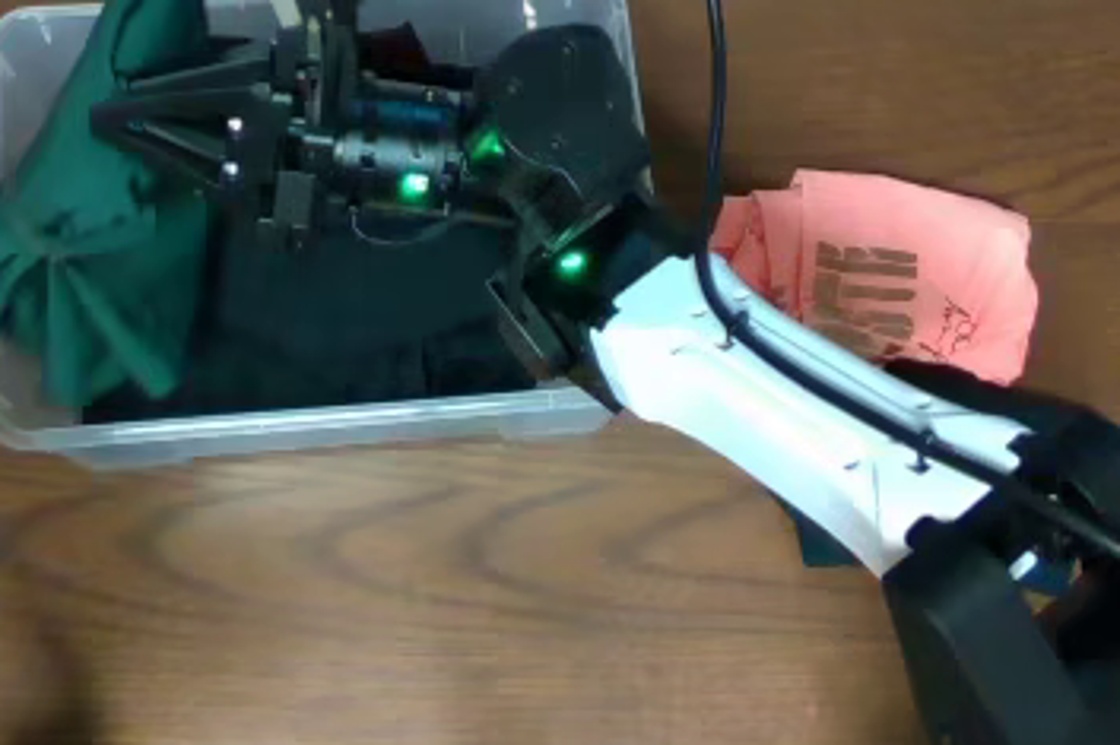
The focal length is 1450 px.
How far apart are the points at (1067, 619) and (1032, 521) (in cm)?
3.6
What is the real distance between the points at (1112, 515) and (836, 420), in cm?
9.3
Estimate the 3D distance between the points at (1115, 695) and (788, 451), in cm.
12.9
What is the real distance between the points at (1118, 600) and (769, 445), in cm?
12.4
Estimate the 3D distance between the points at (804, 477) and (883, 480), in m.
0.043
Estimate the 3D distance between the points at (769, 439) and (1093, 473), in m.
0.112
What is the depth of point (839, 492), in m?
0.500
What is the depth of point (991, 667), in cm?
44.0
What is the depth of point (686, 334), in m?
0.566
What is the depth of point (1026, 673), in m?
0.444
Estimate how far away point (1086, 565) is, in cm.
51.1
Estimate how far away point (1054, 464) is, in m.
0.458
